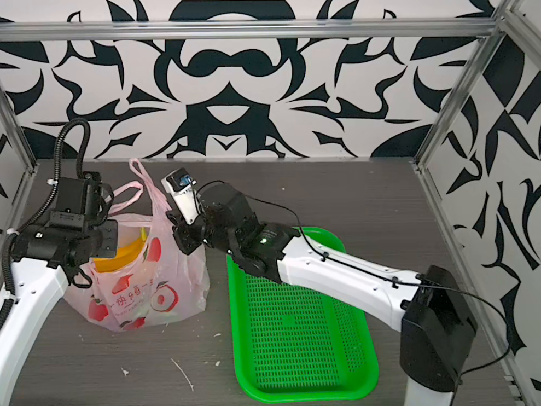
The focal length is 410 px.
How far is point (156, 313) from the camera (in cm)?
85.3
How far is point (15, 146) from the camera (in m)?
1.20
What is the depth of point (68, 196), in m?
0.59
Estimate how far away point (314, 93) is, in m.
1.12
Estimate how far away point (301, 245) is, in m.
0.59
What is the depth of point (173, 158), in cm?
128.6
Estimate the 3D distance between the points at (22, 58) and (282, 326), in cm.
89.5
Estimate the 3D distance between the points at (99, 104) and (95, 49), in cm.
16.4
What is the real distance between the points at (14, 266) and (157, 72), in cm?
70.5
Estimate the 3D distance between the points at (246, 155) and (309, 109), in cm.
23.2
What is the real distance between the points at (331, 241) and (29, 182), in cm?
88.4
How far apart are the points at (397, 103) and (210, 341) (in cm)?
81.3
